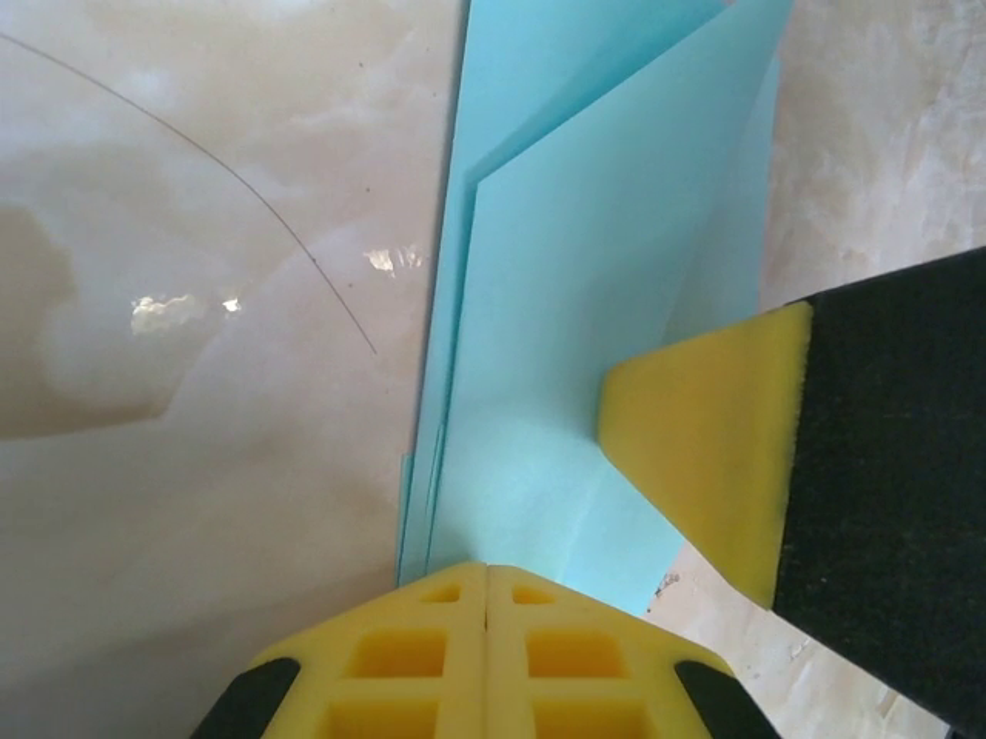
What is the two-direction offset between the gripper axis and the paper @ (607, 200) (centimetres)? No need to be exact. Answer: 2 right; 5 up
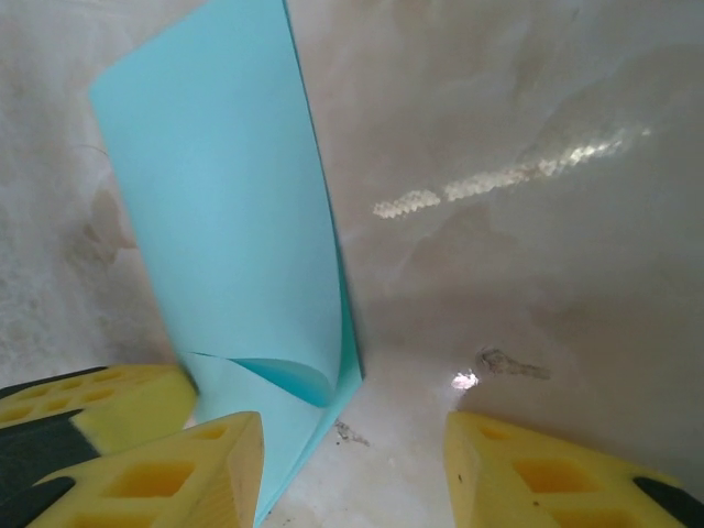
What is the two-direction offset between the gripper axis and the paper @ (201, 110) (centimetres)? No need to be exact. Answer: 4 left; 6 up
